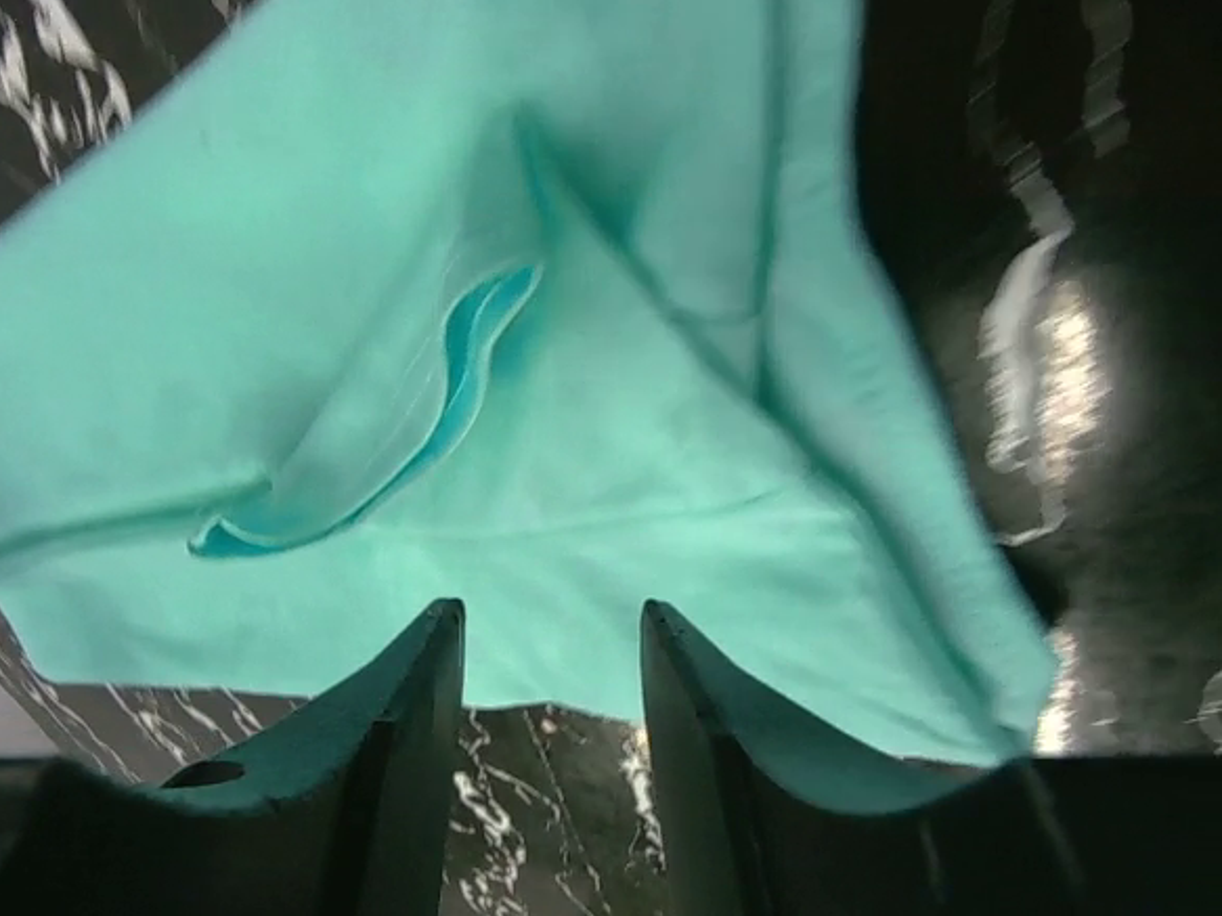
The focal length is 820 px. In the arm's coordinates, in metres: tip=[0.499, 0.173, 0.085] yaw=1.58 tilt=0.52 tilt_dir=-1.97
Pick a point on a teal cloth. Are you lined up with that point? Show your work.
Teal cloth: at (489, 300)
Going straight down, the gripper lands at: (674, 443)
Gap right in the image ≈ -0.037 m
Gap up in the image ≈ 0.034 m
Image right, in the arm's axes = (cos(yaw), sin(yaw)) = (cos(1.58), sin(1.58)) = (-0.009, 1.000)
Image up, in the arm's axes = (-sin(yaw), cos(yaw)) = (-1.000, -0.009)
Move = gap right × image right + gap up × image up = -0.037 × (-0.009, 1.000) + 0.034 × (-1.000, -0.009) = (-0.034, -0.037) m
New position = tip + move = (0.499, 0.173) + (-0.034, -0.037) = (0.465, 0.136) m
Distance to move = √((-0.034)² + (-0.037)²) = 0.050 m
Lined up (within 0.02 m)? 0.050 ≥ 0.02, so no
